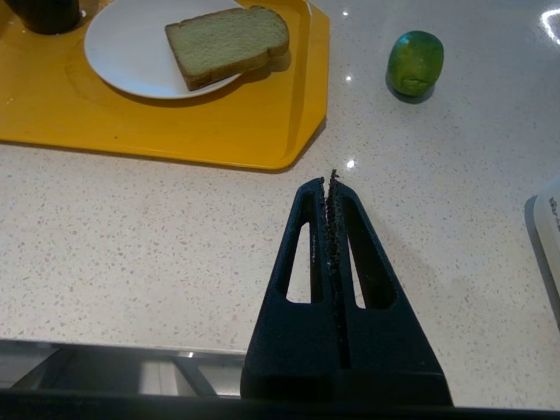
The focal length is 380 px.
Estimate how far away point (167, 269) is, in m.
0.33
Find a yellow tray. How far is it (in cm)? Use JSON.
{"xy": [89, 125], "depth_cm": 39.4}
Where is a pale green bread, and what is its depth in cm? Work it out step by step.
Pixel: (227, 43)
Endpoints: (175, 57), (288, 32)
Size in the image = √((288 - 175)² + (57 - 32)²) = 116 px
Physical size ≈ 13.2 cm
Distance = focal length × physical size / size in the image = 380 × 13.2 / 116 = 43.2 cm
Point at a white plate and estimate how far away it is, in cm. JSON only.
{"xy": [129, 53], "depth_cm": 43.8}
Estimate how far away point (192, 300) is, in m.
0.32
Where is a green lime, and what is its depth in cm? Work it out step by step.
Pixel: (415, 62)
Endpoints: (406, 96), (424, 31)
Size in the image = √((424 - 406)² + (96 - 31)²) = 67 px
Physical size ≈ 7.3 cm
Distance = focal length × physical size / size in the image = 380 × 7.3 / 67 = 41.4 cm
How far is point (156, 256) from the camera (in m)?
0.33
